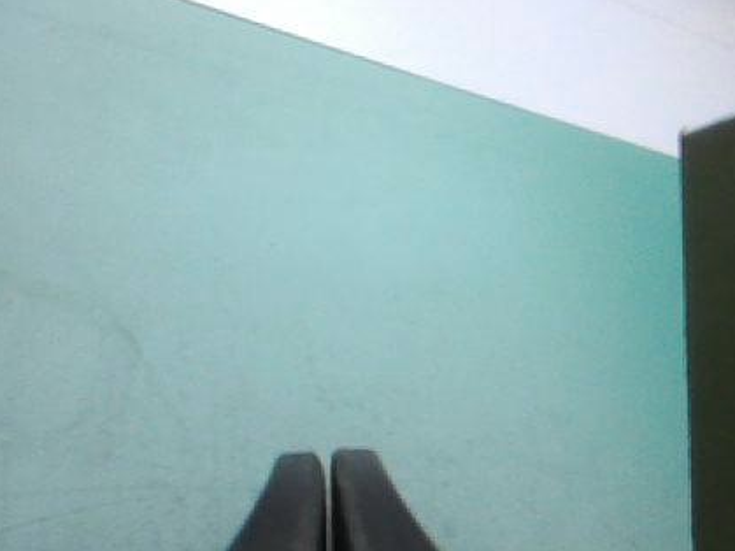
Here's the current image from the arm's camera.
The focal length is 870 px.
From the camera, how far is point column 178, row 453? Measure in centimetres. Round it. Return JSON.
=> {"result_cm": 39}
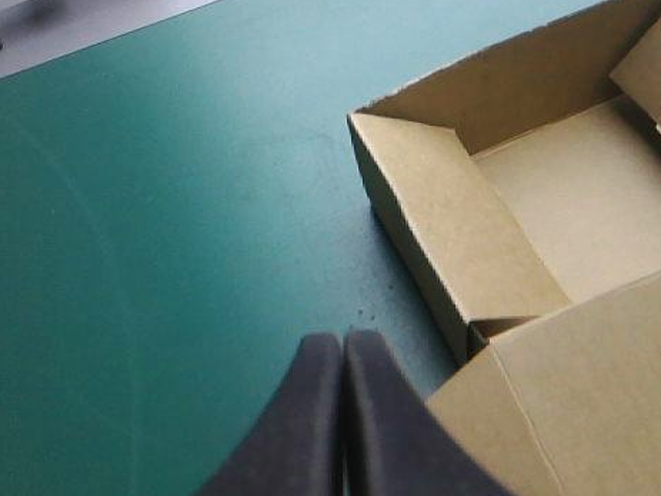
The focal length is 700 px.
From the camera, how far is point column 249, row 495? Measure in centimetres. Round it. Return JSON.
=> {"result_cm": 7}
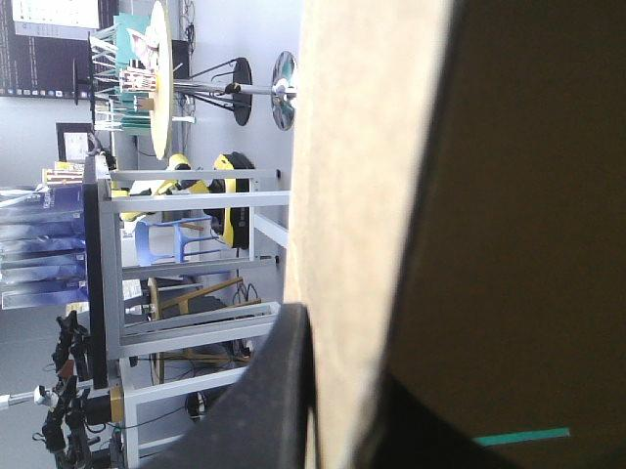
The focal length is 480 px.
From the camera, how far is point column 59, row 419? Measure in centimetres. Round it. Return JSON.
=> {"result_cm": 183}
